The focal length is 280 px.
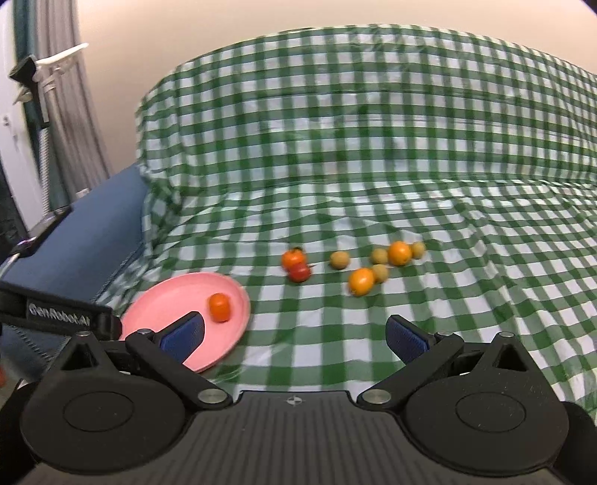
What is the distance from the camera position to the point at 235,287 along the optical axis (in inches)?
15.59

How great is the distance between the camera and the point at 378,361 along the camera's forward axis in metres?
0.285

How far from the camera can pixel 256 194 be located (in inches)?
26.62

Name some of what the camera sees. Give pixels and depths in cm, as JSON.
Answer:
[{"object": "beige wall", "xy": [186, 29], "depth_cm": 66.2}]

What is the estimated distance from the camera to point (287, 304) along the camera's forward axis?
0.391 meters

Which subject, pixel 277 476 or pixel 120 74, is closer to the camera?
pixel 277 476

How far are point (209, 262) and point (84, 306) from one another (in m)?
0.383

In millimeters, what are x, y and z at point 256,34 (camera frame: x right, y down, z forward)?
(-119, -667, 670)

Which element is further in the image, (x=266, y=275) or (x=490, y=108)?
(x=490, y=108)

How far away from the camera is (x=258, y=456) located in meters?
0.039

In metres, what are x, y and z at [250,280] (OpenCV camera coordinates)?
(-0.072, 0.050, 0.447)

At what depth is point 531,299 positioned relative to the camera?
0.969 feet

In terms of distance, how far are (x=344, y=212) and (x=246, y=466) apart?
0.555 metres

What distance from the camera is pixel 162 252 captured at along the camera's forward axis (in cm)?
53.1

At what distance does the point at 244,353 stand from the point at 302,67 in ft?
2.101

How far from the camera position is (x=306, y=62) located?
580 millimetres

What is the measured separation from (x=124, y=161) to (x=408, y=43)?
1.101 meters

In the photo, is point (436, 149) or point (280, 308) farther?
point (436, 149)
